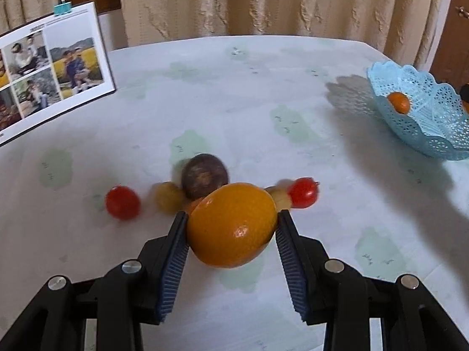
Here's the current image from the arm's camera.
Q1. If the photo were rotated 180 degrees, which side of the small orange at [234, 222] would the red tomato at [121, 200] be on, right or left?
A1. Right

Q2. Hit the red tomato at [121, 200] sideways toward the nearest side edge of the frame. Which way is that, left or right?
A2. Left

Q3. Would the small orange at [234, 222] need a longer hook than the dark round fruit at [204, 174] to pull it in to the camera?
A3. No

